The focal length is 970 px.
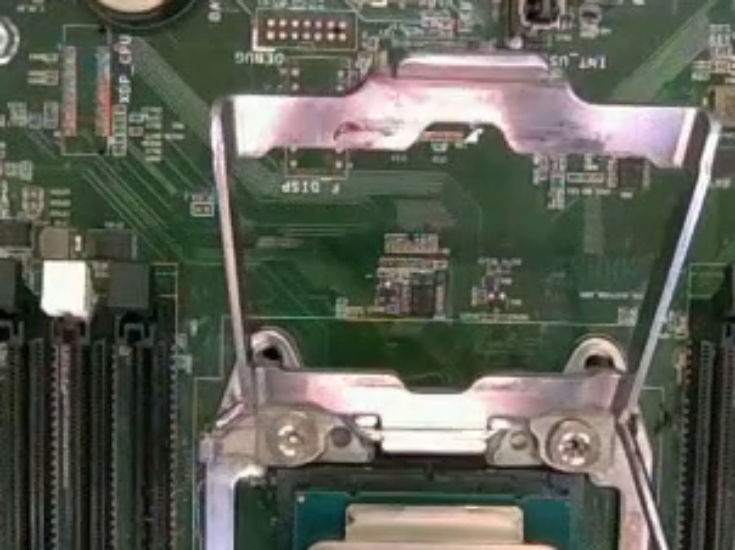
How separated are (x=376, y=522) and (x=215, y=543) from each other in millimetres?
29

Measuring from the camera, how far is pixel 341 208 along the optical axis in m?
0.163

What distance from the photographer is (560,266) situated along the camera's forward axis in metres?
0.163

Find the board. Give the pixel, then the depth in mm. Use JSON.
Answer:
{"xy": [23, 171], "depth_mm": 163}

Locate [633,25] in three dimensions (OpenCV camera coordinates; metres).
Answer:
(0.045, -0.042, 0.162)

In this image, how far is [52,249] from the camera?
0.162m

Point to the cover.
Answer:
[458,120]

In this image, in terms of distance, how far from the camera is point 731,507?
0.163m

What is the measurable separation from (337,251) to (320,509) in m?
0.043

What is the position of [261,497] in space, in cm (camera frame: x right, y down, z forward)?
(-1.8, 3.8, 16.4)

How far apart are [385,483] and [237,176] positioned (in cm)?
5.7

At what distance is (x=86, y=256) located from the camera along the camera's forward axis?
6.43 inches

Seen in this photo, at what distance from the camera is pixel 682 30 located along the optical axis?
0.162m

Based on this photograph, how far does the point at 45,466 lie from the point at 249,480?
0.034 meters

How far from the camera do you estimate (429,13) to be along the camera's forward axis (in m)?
0.161

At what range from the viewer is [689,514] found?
16.4 cm
